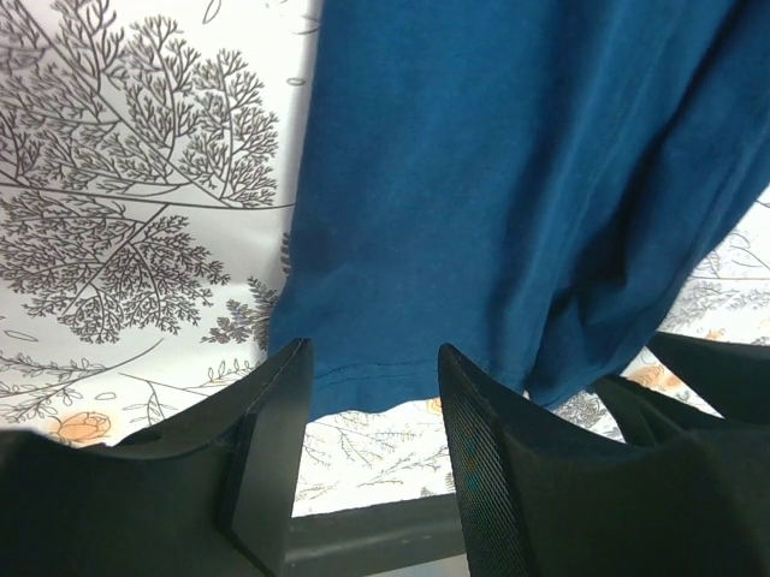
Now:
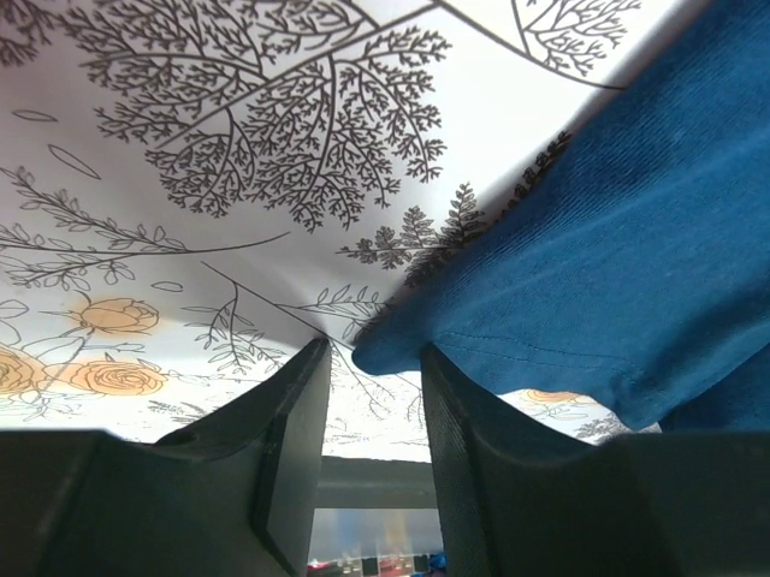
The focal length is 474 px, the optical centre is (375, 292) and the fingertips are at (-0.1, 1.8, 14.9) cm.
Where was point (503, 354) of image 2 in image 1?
[362, 376]
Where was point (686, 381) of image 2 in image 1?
[512, 357]
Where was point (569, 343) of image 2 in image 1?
[408, 354]
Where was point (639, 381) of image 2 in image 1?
[488, 367]
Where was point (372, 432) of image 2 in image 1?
[330, 479]
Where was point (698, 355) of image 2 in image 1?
[505, 334]
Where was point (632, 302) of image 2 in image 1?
[426, 312]
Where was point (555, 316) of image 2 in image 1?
[378, 338]
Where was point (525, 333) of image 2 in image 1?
[367, 356]
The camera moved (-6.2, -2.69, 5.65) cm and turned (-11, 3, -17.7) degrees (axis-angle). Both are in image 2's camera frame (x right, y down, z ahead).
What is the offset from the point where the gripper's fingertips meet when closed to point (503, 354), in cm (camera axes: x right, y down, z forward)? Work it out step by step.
Same point in image 1: (362, 376)
Lens distortion: small
With the camera's turn undone = (362, 376) rotated by (11, -3, 17.7) degrees = (327, 274)
Shift in x = 327 - 503 = -176 px
Pixels from centre = 327 - 375 = -48 px
Depth = (focal length * move right - pixels from centre * move ahead) / shift = (474 * (-6.2) - (-48) * 5.65) / (-176) = (-2938.8 - (-271.2)) / (-176) = -2667.6 / (-176) = 15.2 cm
Right of the camera = (x - centre x) * depth / focal length = (503 - 375) * 15.2 / 474 = 4.1 cm
Down from the camera = (y - centre y) * depth / focal length = (354 - 292) * 15.2 / 474 = 2.0 cm
From the fingertips = (right, down, depth) - fingertips = (4.1, 2.0, 15.2) - (-0.1, 1.8, 14.9) = (4.2, 0.2, 0.3) cm
If I closed now, would that point be between the fingertips? maybe
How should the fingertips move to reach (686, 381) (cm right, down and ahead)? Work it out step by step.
Same point in image 1: (512, 357)
Lens distortion: small
With the camera's turn undone = (512, 357) rotated by (11, -3, 17.7) degrees = (472, 300)
Shift in x = 472 - 686 = -214 px
Pixels from centre = 472 - 375 = 97 px
Depth = (focal length * move right - pixels from centre * move ahead) / shift = (474 * (-6.2) - 97 * 5.65) / (-214) = (-2938.8 - 548.05) / (-214) = -3486.85 / (-214) = 16.3 cm
Right of the camera ~ 10.9 cm
Down from the camera ~ 3.1 cm
From the fingertips = (right, down, depth) - fingertips = (10.9, 3.1, 16.3) - (-0.1, 1.8, 14.9) = (11.0, 1.3, 1.4) cm
If I closed now, would that point be between the fingertips? no
